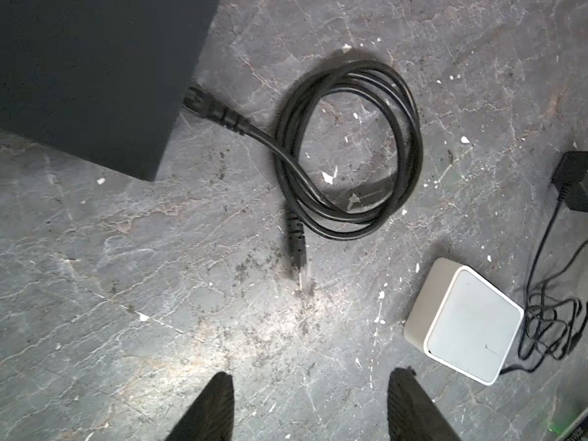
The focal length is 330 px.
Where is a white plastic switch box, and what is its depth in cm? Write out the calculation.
Position in the image: (462, 323)
Edges: (444, 364), (484, 279)
Size in pixels = sqrt((484 - 444)^2 + (364 - 279)^2) = 94 px
True size: about 6.9 cm
Depth = focal length * true size / size in pixels = 330 * 6.9 / 94 = 24.2 cm
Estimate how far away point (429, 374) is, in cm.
27.6
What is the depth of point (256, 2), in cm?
17.6
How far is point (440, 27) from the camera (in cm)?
23.4
